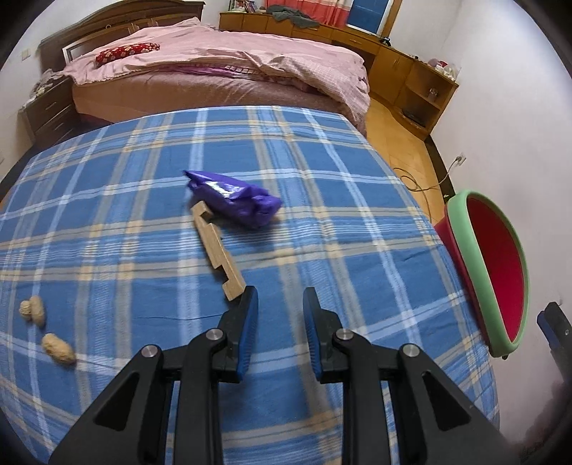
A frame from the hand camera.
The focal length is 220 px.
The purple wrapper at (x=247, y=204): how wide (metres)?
About 0.027 m
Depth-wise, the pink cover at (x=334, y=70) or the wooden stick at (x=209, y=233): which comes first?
The wooden stick
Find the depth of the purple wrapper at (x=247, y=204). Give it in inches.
About 5.6 in
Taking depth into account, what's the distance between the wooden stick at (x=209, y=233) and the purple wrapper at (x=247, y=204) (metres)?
About 0.032 m
